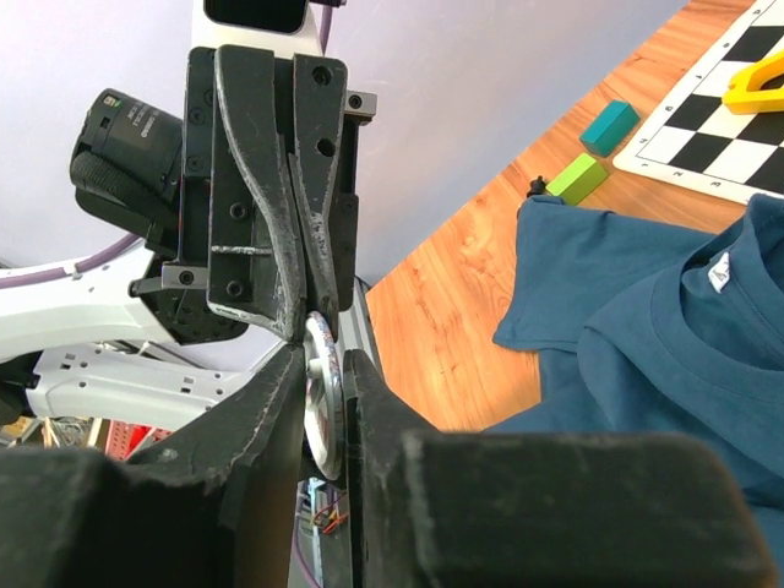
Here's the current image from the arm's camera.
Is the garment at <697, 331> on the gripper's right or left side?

Pretty sure it's right.

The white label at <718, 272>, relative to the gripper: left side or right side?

right

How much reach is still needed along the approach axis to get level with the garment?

Approx. 10.9 centimeters.

